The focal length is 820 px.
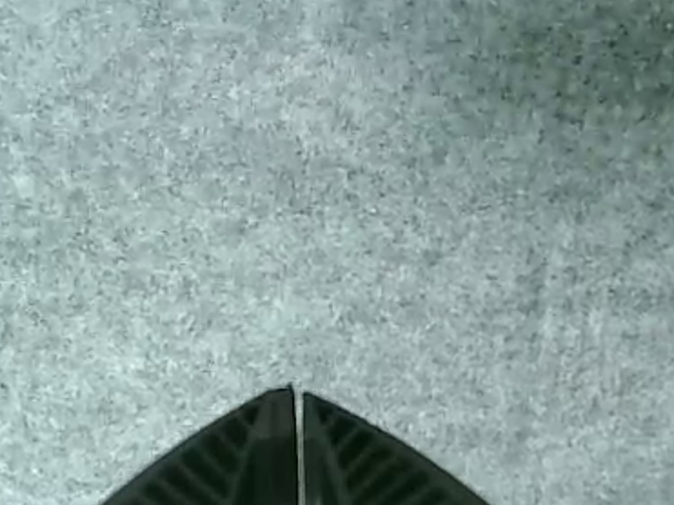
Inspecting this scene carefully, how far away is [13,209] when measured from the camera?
0.223 meters

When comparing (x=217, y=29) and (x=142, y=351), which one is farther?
(x=142, y=351)

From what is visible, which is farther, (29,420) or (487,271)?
(29,420)

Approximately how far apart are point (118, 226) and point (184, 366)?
0.042 meters

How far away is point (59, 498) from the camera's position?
0.240m

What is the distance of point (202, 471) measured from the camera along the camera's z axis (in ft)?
0.353

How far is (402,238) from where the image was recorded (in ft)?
0.698

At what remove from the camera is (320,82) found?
0.206 m

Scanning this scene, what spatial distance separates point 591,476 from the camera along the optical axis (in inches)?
8.72

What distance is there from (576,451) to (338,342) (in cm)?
7.1

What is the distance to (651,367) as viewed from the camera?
0.701ft

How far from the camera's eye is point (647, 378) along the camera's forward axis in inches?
8.44

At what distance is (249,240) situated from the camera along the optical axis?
0.217m

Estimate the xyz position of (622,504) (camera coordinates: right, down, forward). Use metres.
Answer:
(0.078, 0.069, 0.222)

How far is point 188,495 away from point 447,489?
1.28 inches

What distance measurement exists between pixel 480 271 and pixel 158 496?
12.9 cm

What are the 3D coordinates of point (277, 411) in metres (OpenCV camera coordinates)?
(-0.009, 0.024, 0.123)

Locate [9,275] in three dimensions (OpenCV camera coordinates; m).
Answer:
(-0.090, 0.006, 0.227)

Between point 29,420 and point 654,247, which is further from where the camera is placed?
point 29,420

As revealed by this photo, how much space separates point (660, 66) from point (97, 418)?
0.577 feet
